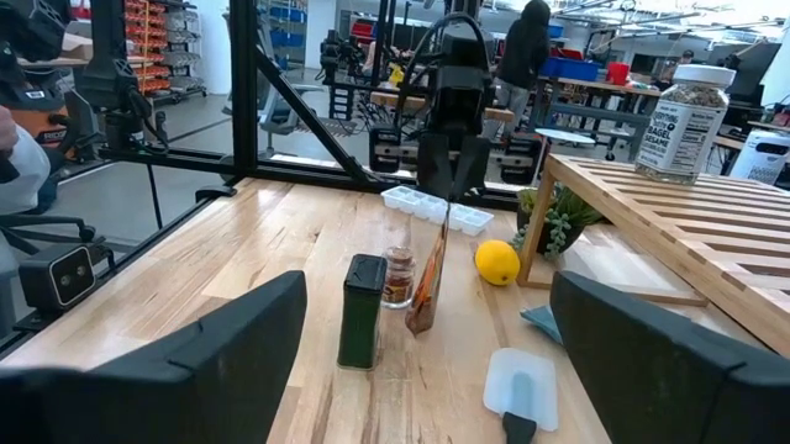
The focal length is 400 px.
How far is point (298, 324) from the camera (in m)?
0.099
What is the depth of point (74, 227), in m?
1.995
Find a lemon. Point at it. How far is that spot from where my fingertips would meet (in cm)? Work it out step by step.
Where the fingertips would meet: at (431, 287), depth ≈ 10.9 cm
Lemon: at (496, 262), depth ≈ 48.2 cm
Forward = object depth − fingertip depth = 48.2 − 10.9 = 37.3 cm
Right of the fingertips ≈ 11.5 cm
Down from the fingertips ≈ 3.3 cm
Distance = √(forward² + right² + down²) = √(37.3² + 11.5² + 3.3²) = 39.2 cm
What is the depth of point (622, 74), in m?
4.294
